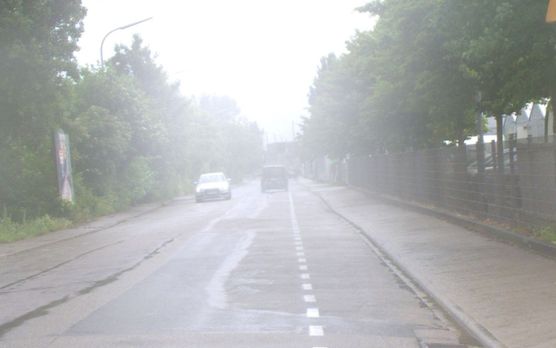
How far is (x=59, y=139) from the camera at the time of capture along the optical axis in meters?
62.7

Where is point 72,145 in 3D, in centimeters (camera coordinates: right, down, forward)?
(-741, -100, 6173)

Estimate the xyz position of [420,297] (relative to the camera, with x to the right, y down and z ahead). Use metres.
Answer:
(1.76, 1.52, 21.09)

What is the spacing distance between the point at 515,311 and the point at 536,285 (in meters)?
3.14

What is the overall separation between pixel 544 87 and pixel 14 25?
121 ft

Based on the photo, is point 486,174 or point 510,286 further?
point 486,174

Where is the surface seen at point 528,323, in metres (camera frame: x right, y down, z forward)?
(2.52, 1.49, 17.01)

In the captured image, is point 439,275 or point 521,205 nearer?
point 439,275

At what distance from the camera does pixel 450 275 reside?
79.2 feet

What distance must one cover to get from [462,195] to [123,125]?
3691cm

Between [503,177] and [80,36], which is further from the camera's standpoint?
[80,36]

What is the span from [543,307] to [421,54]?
24992mm

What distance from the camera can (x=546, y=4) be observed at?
2732 centimetres

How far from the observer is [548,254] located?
25.9 metres

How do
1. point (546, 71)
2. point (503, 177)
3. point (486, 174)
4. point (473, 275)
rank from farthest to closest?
1. point (486, 174)
2. point (503, 177)
3. point (546, 71)
4. point (473, 275)

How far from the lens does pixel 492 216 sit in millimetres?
35313

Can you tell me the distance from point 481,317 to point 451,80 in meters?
18.2

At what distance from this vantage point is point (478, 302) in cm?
1953

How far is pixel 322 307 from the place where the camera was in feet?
63.1

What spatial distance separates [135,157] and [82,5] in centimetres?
1649

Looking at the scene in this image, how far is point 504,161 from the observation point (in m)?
33.0

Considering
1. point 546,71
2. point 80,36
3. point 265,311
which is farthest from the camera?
point 80,36

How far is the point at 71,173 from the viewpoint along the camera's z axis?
66.3 m
